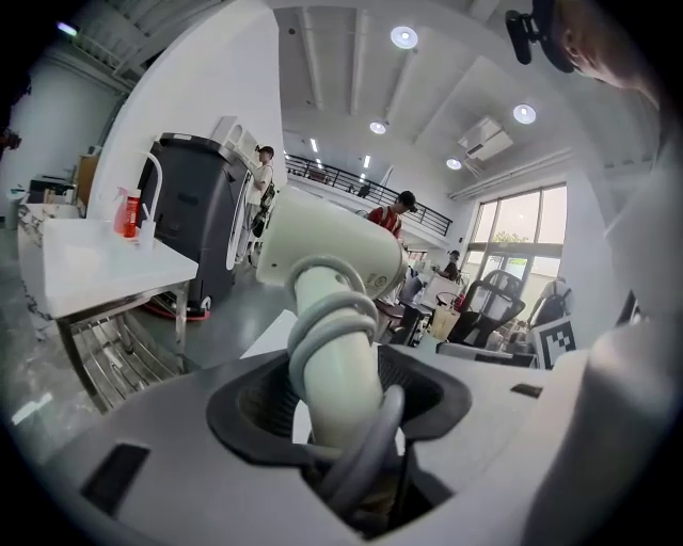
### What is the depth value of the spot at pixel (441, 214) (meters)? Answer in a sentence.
The spot at pixel (441, 214) has a depth from the camera of 5.89 m.

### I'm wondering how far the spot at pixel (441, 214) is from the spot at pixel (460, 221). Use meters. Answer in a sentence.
The actual distance between the spot at pixel (460, 221) and the spot at pixel (441, 214) is close to 0.84 m.

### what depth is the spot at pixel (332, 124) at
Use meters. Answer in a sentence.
Along the camera's viewing axis, the spot at pixel (332, 124) is 4.91 m out.

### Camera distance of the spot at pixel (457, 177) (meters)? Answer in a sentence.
The distance between the lens and the spot at pixel (457, 177) is 5.43 m.

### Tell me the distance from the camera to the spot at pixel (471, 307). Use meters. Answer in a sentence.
Seen from the camera, the spot at pixel (471, 307) lies at a depth of 1.02 m.

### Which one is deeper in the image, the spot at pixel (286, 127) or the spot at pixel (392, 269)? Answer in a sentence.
In terms of distance to the camera, between the spot at pixel (392, 269) and the spot at pixel (286, 127) the larger belongs to the spot at pixel (286, 127).

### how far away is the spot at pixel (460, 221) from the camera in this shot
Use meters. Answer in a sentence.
The spot at pixel (460, 221) lies at roughly 5.35 m from the camera.

